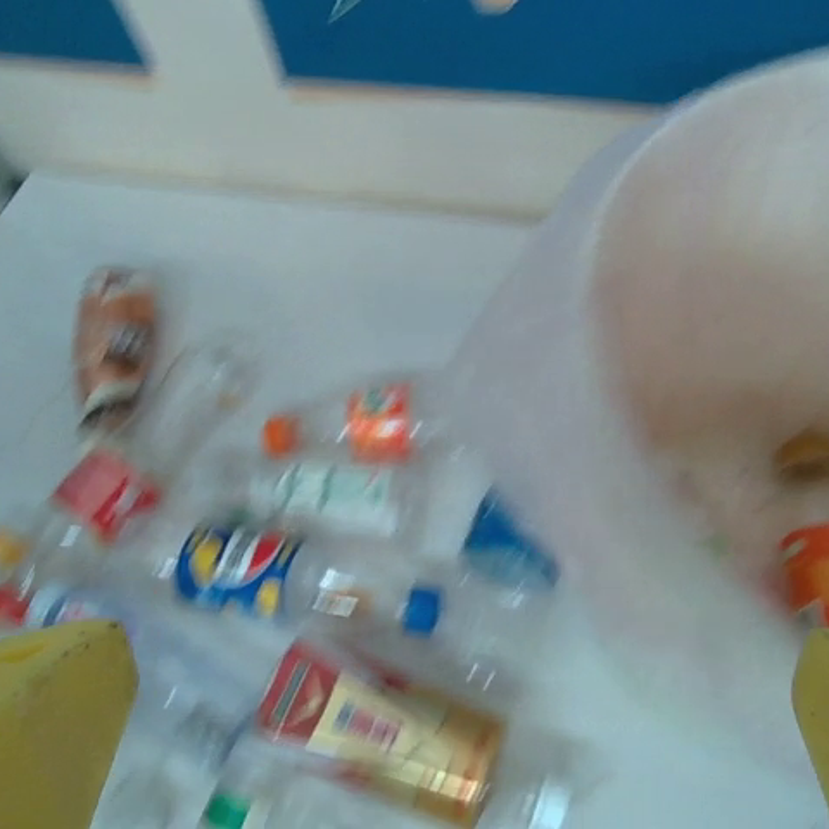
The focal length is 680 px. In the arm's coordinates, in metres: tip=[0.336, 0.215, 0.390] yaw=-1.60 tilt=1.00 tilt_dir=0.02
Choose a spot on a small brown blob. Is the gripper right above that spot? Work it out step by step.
Small brown blob: at (807, 455)
Where the gripper would land: (510, 775)
Gap right in the image: about 0.209 m
Gap up in the image: about 0.192 m
Image right, in the arm's axes = (cos(yaw), sin(yaw)) = (cos(-1.60), sin(-1.60)) = (-0.029, -1.000)
Image up, in the arm's axes = (-sin(yaw), cos(yaw)) = (1.000, -0.029)
Move = gap right * image right + gap up * image up = 0.209 * (-0.029, -1.000) + 0.192 * (1.000, -0.029) = (0.186, -0.215) m
New position = tip + move = (0.336, 0.215) + (0.186, -0.215) = (0.522, 0.000) m
Distance to move = sqrt(0.186^2 + (-0.215)^2) = 0.284 m
Lined up (within 0.02 m)? 0.284 >= 0.02, so no
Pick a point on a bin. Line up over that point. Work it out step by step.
Bin: at (803, 259)
Where the gripper would land: (510, 775)
Gap right in the image: about 0.156 m
Gap up in the image: about 0.216 m
Image right, in the arm's axes = (cos(yaw), sin(yaw)) = (cos(-1.60), sin(-1.60)) = (-0.029, -1.000)
Image up, in the arm's axes = (-sin(yaw), cos(yaw)) = (1.000, -0.029)
Move = gap right * image right + gap up * image up = 0.156 * (-0.029, -1.000) + 0.216 * (1.000, -0.029) = (0.211, -0.162) m
New position = tip + move = (0.336, 0.215) + (0.211, -0.162) = (0.547, 0.053) m
Distance to move = sqrt(0.211^2 + (-0.162)^2) = 0.266 m
Lined up before the move (within 0.02 m)? 0.266 >= 0.02, so no
